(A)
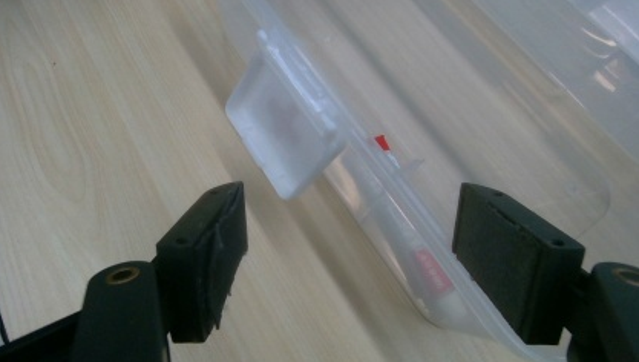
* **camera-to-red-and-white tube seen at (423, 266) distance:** 22.1 centimeters
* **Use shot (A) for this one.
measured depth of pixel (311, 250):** 22.1 centimeters
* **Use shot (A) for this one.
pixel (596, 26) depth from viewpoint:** 30.2 centimeters
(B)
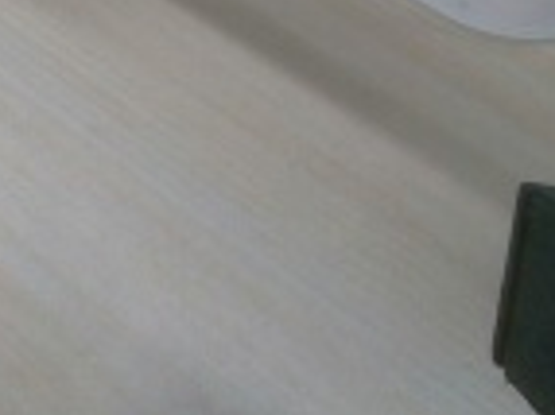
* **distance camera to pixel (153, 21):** 18.4 centimeters
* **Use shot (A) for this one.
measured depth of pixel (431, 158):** 24.8 centimeters
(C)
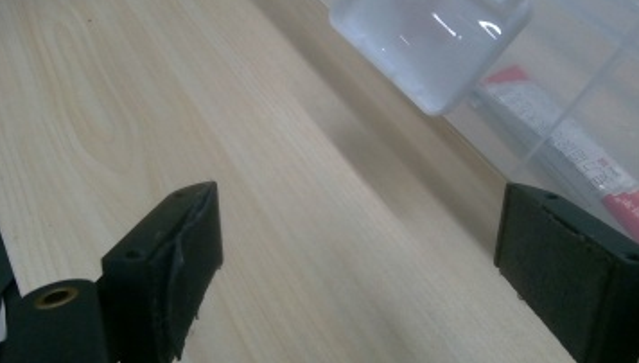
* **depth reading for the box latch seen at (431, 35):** 14.4 centimeters
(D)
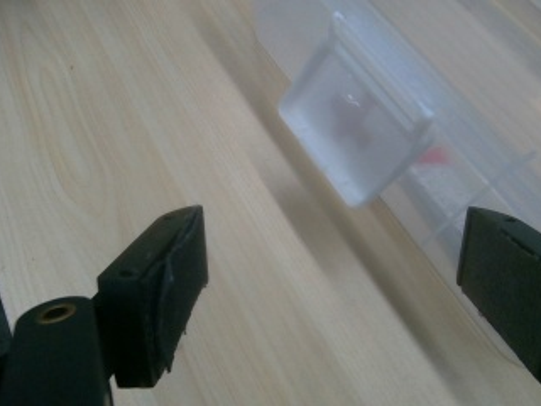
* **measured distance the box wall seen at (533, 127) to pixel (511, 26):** 9.6 centimeters
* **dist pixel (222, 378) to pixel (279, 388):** 3.0 centimeters
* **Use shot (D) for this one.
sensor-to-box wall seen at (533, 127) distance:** 24.0 centimeters
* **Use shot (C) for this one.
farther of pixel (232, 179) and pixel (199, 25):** pixel (199, 25)
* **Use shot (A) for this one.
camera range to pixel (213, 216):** 7.9 centimeters
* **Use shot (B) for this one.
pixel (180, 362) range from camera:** 14.8 centimeters
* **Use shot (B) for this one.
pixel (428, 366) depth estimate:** 15.6 centimeters
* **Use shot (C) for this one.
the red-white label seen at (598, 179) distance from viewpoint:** 16.6 centimeters
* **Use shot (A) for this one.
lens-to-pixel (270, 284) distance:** 21.2 centimeters
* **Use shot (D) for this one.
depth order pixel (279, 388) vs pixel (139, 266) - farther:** pixel (279, 388)
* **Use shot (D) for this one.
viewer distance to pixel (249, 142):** 24.3 centimeters
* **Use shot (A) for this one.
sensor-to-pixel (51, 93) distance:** 25.0 centimeters
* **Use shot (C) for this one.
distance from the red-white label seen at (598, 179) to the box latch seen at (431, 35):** 9.8 centimeters
